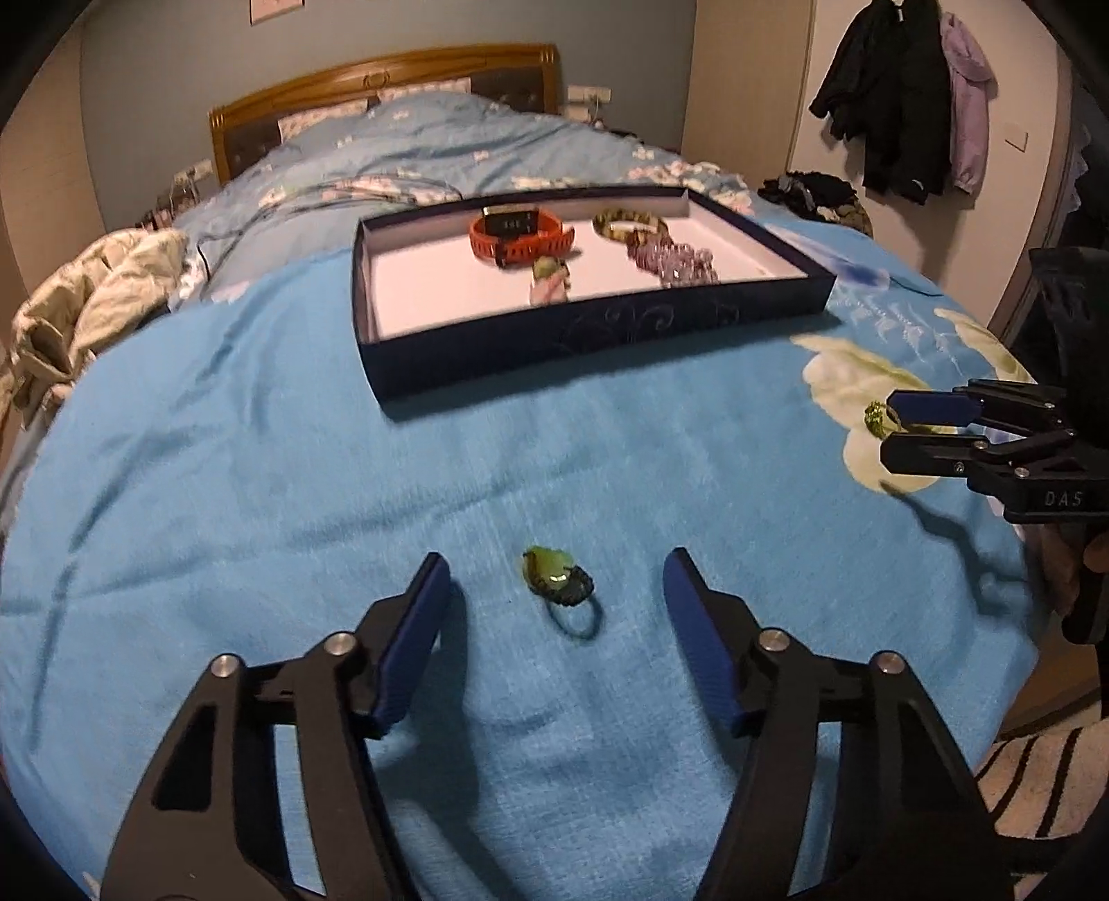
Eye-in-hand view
[request] Provide the 3D position vector of the orange watch in the camera's frame, axes x right, y down, z forward, in millimeters.
[reply] (-35, -163, 287)
[request] Identify the green charm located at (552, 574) and give its position relative to the camera as x, y, z in millimeters, using the axes x right, y down, z forward.
[reply] (-1, 37, 121)
